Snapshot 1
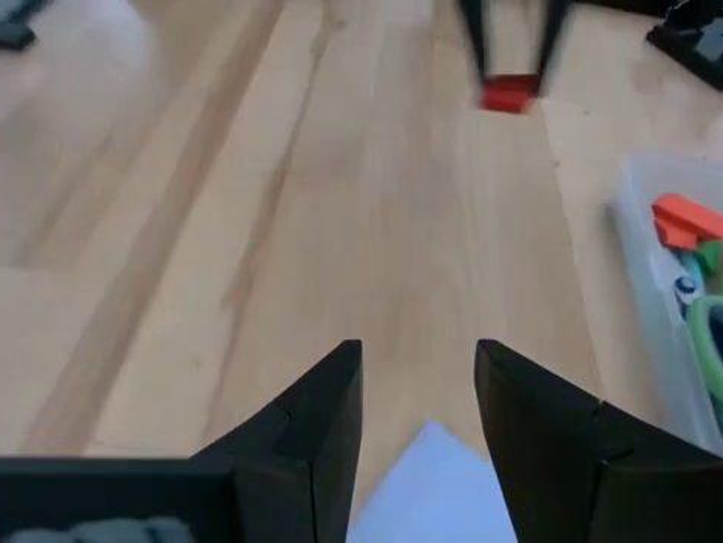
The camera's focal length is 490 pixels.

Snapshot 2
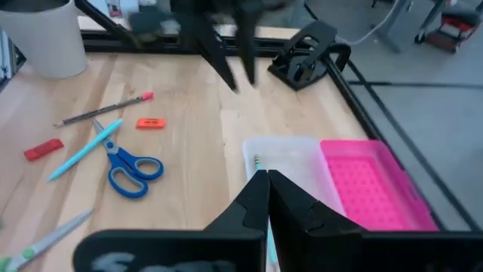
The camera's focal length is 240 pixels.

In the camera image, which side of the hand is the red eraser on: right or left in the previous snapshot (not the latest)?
Right.
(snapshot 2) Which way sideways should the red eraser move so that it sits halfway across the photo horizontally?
Right.
